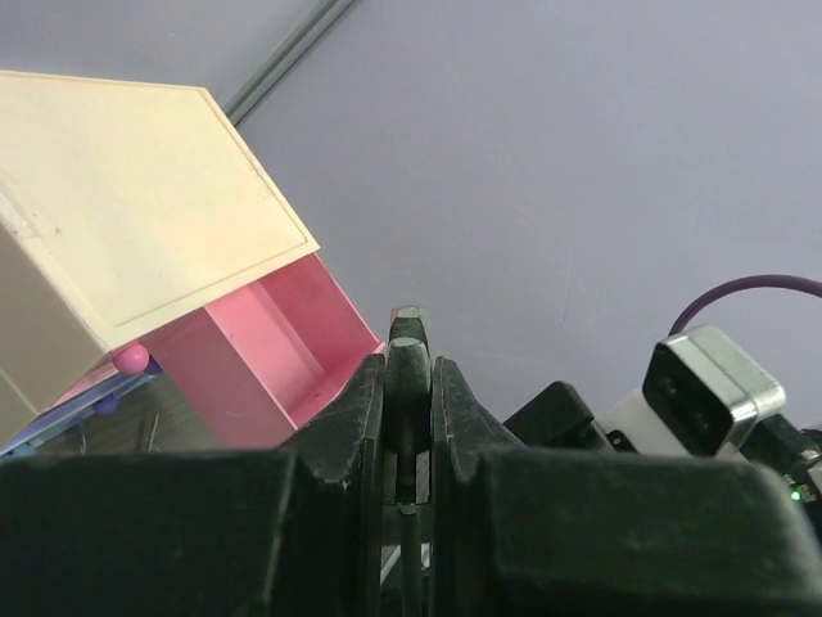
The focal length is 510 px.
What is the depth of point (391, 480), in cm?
11.1
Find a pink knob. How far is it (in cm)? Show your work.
Position in the image: (132, 360)
Edges: (121, 371), (144, 347)
Size in the image = √((144 - 121)² + (371 - 347)²) = 33 px
Actual size ≈ 1.9 cm
Distance = focal length × actual size / size in the image = 510 × 1.9 / 33 = 29.4 cm
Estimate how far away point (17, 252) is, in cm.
24.4
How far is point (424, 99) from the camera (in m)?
0.77
